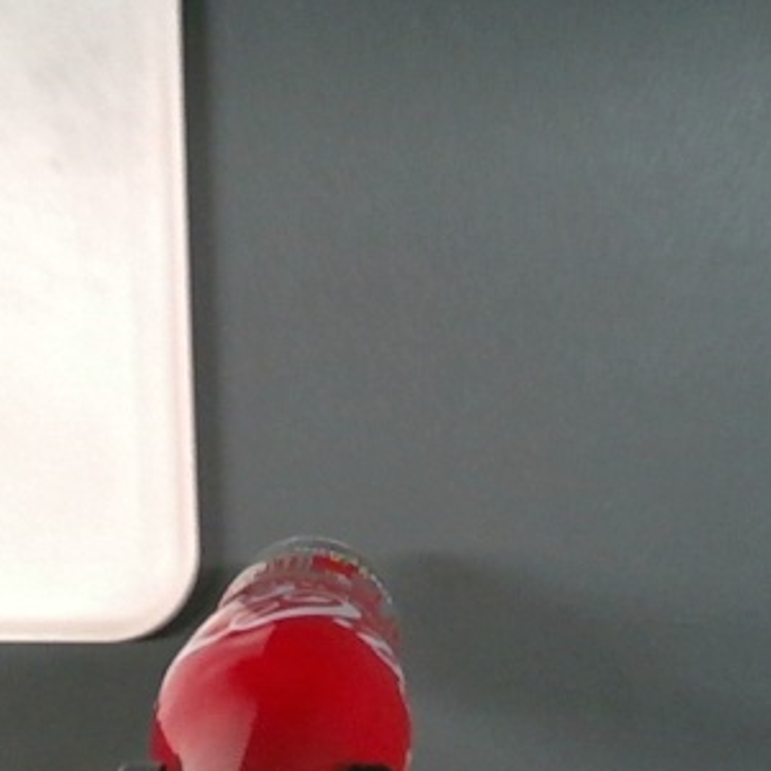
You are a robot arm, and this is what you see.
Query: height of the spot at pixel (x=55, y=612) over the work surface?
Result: It's 0 mm up.
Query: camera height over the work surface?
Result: The camera is at 368 mm.
